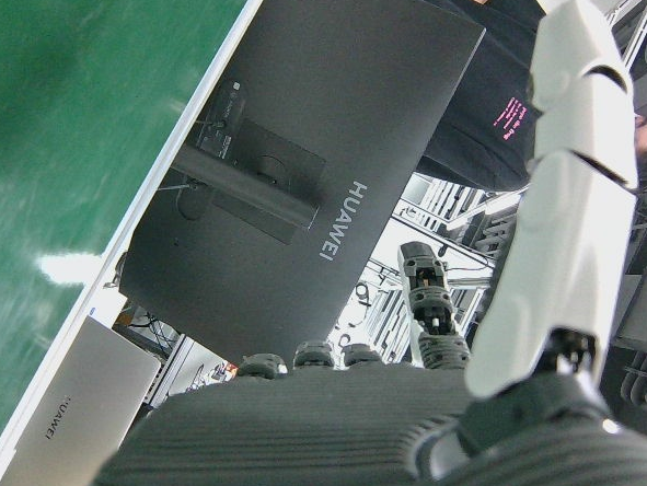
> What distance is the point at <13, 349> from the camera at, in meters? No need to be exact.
It's about 0.21 meters away.
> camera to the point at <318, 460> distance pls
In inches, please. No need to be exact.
Roughly 3 inches from the viewpoint.
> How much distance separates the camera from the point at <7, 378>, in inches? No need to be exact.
I'd say 8 inches.
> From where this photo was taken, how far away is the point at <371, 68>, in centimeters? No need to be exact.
Close to 59 centimeters.
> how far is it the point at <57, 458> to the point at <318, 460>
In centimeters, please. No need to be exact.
Approximately 88 centimeters.
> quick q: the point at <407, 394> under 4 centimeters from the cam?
no
